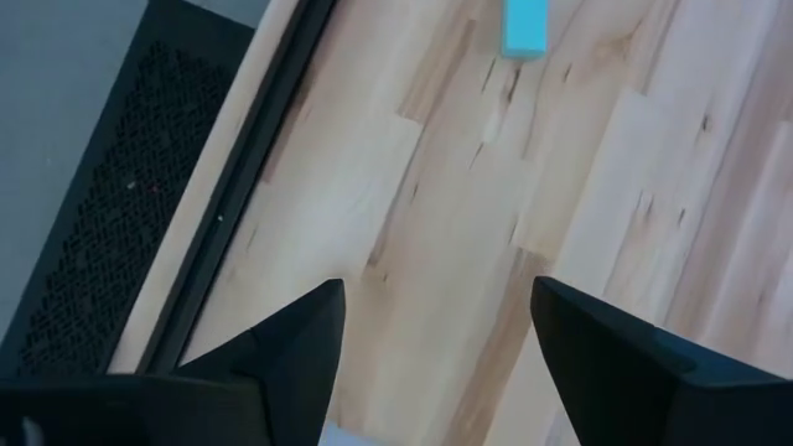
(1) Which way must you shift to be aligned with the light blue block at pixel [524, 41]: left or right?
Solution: Right for the light blue block at pixel [524, 41].
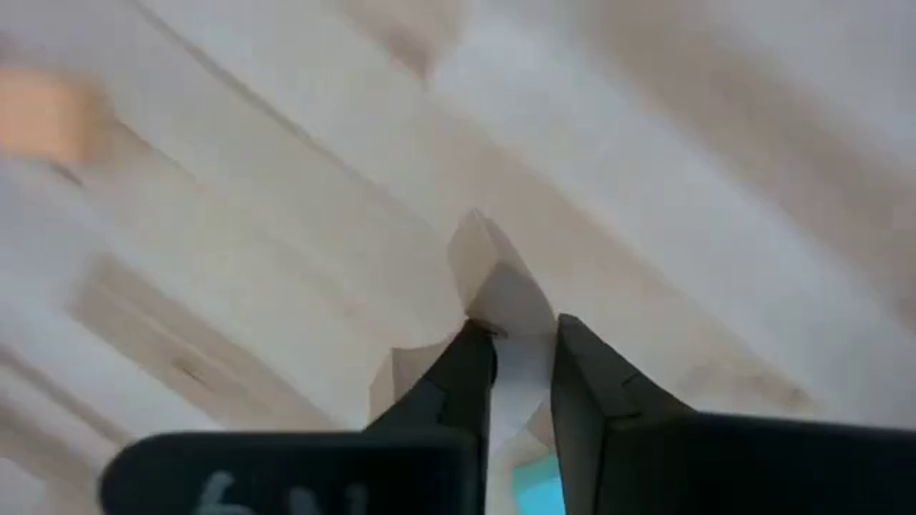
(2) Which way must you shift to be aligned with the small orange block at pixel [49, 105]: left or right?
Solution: Left for the small orange block at pixel [49, 105].
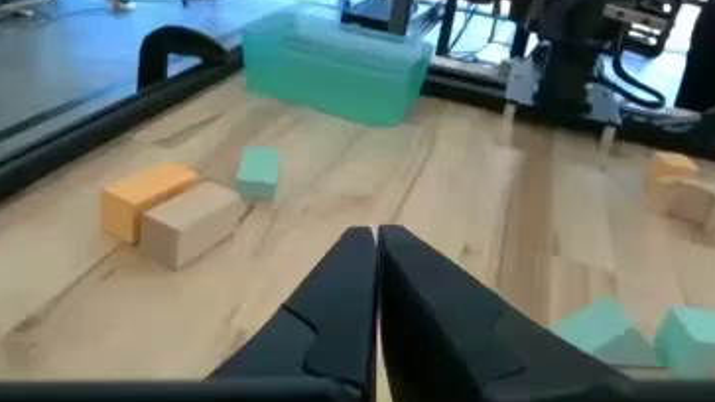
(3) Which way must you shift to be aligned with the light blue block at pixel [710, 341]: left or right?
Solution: Right for the light blue block at pixel [710, 341].
